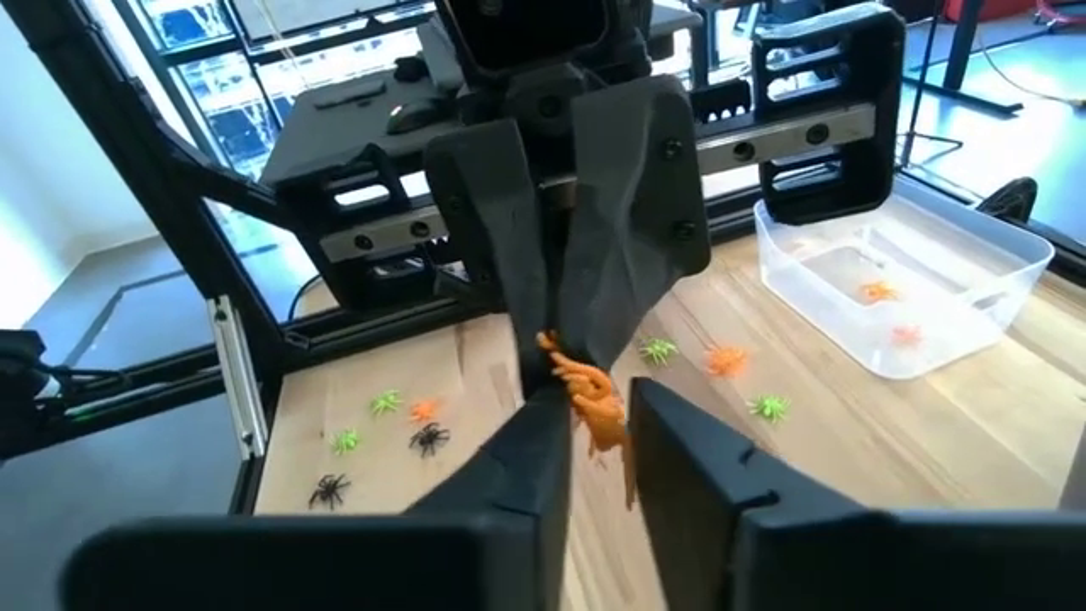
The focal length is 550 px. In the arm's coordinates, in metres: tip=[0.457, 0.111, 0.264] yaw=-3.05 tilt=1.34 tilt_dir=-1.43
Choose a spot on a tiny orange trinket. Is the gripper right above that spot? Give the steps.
Tiny orange trinket: at (587, 392)
Spot straight below the gripper: (605, 398)
Gap right in the picture ≈ -0.003 m
Gap up in the picture ≈ -0.007 m
Picture right, in the arm's axes = (cos(yaw), sin(yaw)) = (cos(-3.05), sin(-3.05)) = (-0.996, -0.091)
Picture up, in the arm's axes = (-sin(yaw), cos(yaw)) = (0.091, -0.996)
Move = gap right * picture right + gap up * picture up = -0.003 * (-0.996, -0.091) + (-0.007) * (0.091, -0.996) = (0.002, 0.007) m
New position = tip + move = (0.457, 0.111) + (0.002, 0.007) = (0.459, 0.118) m
Distance to move = sqrt(0.002^2 + 0.007^2) = 0.007 m
Lined up (within 0.02 m)? 0.007 < 0.02, so yes
